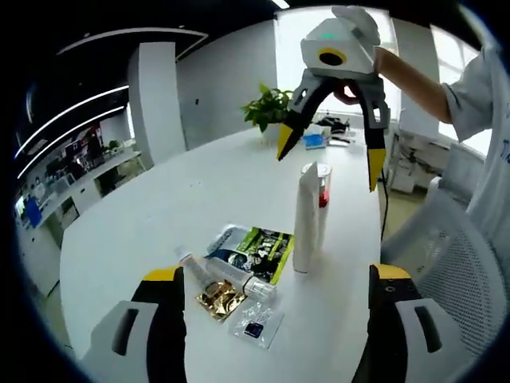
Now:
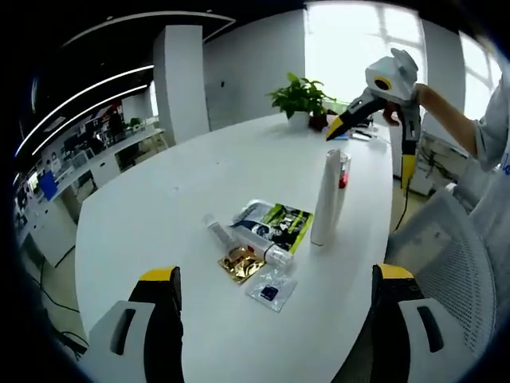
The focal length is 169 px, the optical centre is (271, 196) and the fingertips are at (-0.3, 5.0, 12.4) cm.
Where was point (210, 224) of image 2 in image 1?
[183, 257]
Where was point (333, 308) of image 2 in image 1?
[328, 339]
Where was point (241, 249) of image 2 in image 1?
[217, 283]
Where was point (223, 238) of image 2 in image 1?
[197, 273]
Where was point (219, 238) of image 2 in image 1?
[193, 273]
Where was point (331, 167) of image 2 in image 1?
[304, 186]
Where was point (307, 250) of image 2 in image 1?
[290, 279]
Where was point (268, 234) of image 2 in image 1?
[247, 264]
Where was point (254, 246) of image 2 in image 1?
[231, 280]
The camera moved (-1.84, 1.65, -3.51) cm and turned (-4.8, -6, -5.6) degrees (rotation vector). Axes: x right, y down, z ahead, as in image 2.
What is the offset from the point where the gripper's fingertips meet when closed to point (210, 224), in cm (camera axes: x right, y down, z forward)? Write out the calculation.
Match in image 1: (183, 257)
Lens distortion: too large to triangulate
Estimated depth ≈ 32.2 cm
Right of the camera ≈ -12.2 cm
Down from the camera ≈ 5.7 cm
From the fingertips = (right, down, depth) - fingertips = (-12.2, 5.7, 32.2) - (-0.3, 5.0, 12.4) = (-11.9, 0.7, 19.8) cm
Between the fingers? no
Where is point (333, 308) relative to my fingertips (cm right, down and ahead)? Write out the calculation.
Match in image 1: (328, 339)
Lens distortion: too large to triangulate
Estimated depth ≈ 19.9 cm
Right of the camera ≈ 9.3 cm
Down from the camera ≈ 16.7 cm
From the fingertips = (right, down, depth) - fingertips = (9.3, 16.7, 19.9) - (-0.3, 5.0, 12.4) = (9.6, 11.7, 7.5) cm
Between the fingers? no
